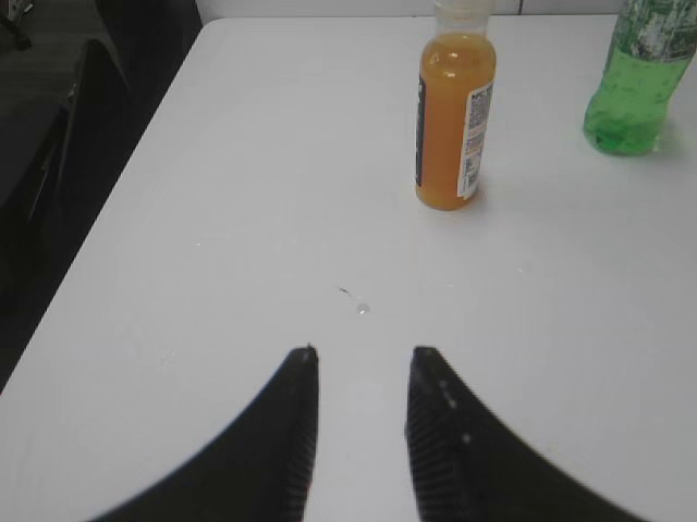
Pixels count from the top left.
[request] Which side of the orange juice bottle at pixel (459, 60), right or left in the camera view, faces away from the green bottle at pixel (655, 38)?
[reply] left
[request] After a left-right flip of the image, is the orange juice bottle at pixel (459, 60) to the left or right of the green bottle at pixel (655, 38)?
[reply] right
